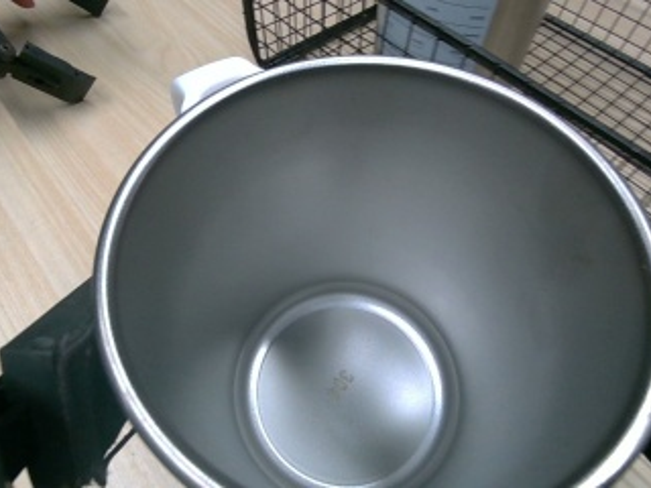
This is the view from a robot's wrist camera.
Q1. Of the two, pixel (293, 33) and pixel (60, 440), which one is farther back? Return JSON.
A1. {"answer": "pixel (293, 33)"}

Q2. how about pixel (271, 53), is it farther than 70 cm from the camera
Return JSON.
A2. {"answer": false}

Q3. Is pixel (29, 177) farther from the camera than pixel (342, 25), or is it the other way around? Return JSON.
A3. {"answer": "pixel (342, 25)"}

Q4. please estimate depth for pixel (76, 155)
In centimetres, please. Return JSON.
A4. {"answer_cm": 26.3}

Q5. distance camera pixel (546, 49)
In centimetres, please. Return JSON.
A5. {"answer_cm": 32.1}

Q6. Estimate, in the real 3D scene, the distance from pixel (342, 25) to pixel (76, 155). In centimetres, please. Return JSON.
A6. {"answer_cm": 20.3}

